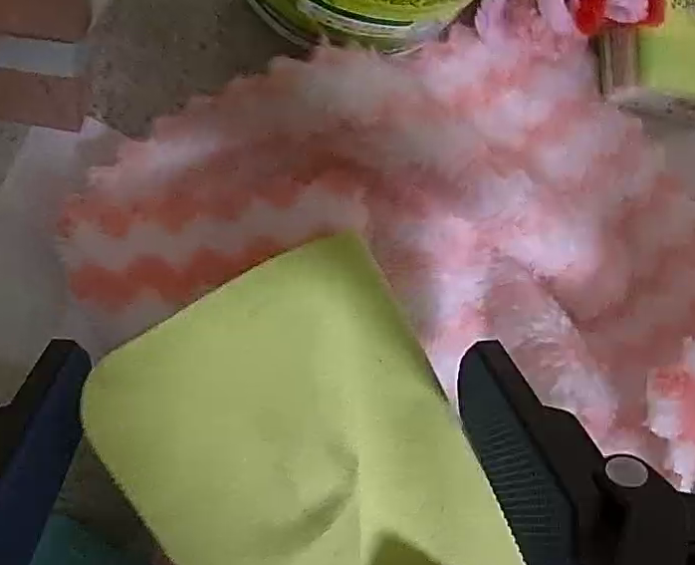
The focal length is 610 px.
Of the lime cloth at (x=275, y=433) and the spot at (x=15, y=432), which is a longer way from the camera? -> the lime cloth at (x=275, y=433)
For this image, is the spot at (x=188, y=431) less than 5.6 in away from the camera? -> yes
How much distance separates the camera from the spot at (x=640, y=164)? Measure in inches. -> 6.4 in
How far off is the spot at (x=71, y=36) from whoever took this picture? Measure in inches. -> 5.1 in
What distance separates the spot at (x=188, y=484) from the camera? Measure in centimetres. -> 10.0 cm
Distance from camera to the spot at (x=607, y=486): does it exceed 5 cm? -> yes
